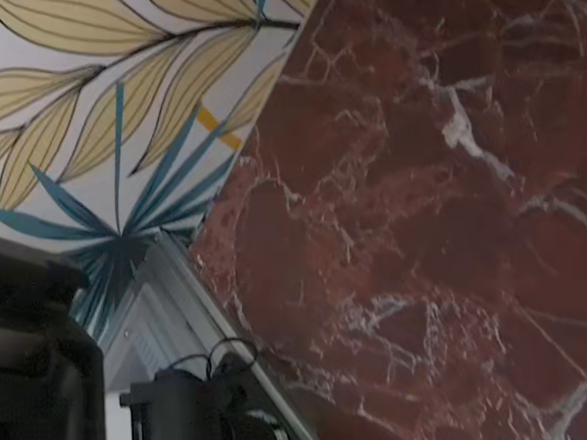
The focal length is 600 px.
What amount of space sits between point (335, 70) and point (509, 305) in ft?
0.87

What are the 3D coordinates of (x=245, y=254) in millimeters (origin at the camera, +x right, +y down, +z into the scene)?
(-54, 34, 667)

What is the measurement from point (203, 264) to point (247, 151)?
0.13 metres

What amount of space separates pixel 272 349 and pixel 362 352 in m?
0.10

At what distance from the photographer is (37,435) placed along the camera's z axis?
0.15 meters

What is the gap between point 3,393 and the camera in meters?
0.14

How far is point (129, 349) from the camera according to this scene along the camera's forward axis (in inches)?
30.17

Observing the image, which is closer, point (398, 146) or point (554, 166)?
point (554, 166)

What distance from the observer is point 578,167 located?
18.41 inches

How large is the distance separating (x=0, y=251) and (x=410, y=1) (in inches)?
19.82

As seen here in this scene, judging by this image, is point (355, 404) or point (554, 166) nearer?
point (554, 166)

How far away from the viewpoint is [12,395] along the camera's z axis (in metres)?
0.15

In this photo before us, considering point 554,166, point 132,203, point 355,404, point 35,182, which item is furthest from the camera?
point 132,203

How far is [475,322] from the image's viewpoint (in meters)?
0.49

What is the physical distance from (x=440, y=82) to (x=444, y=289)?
156 millimetres

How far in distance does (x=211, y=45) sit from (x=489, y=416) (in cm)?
44.5

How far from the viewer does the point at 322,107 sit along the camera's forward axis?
25.03 inches

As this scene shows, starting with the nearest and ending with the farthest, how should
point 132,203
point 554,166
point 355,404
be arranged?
point 554,166
point 355,404
point 132,203

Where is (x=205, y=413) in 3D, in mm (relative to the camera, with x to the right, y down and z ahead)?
(-69, 139, 475)

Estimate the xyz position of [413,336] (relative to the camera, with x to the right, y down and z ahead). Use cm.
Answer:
(7.9, 8.1, 51.5)

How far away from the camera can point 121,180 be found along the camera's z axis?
28.50 inches

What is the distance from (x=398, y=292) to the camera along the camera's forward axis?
0.53 metres
